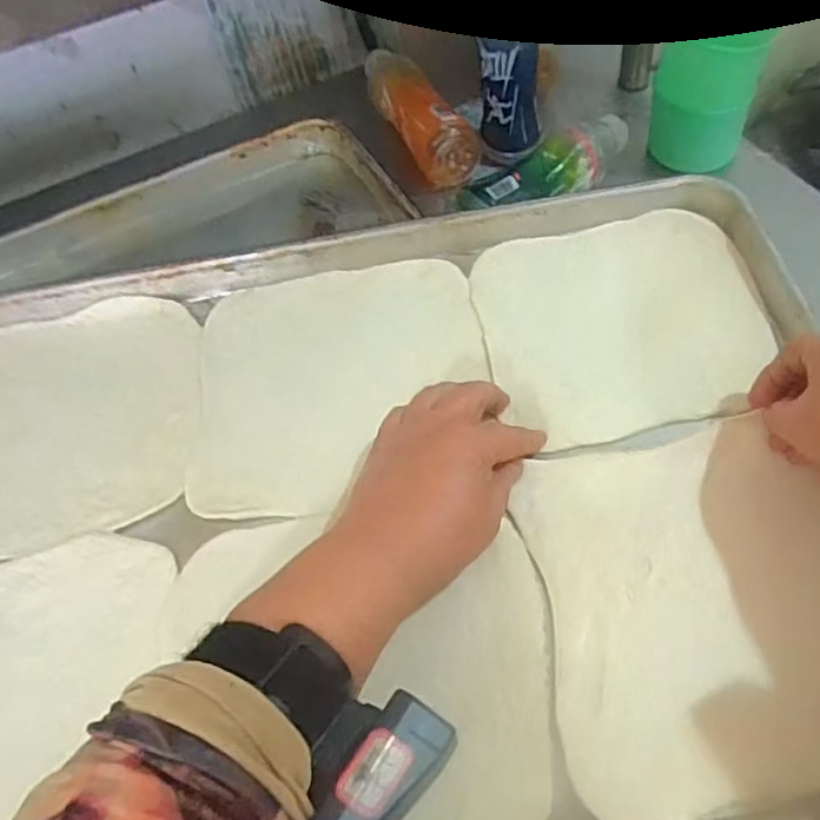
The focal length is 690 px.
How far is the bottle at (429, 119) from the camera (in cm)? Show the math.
Edges: (377, 48), (467, 181)
Actual span: about 18.7 cm
Apparent span = sqrt((467 - 377)^2 + (181 - 48)^2) = 161 px
Depth = focal length * actual span / apparent span = 690 * 18.7 / 161 = 80.1 cm
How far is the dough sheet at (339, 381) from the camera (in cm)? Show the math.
Edges: (200, 373), (490, 375)
Actual span: about 19.3 cm
Apparent span = sqrt((490 - 200)^2 + (375 - 373)^2) = 290 px
Depth = focal length * actual span / apparent span = 690 * 19.3 / 290 = 45.9 cm
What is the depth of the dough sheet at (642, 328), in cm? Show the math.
Edges: (489, 363), (759, 297)
Actual span: about 18.8 cm
Apparent span = sqrt((759 - 489)^2 + (363 - 297)^2) = 278 px
Depth = focal length * actual span / apparent span = 690 * 18.8 / 278 = 46.7 cm
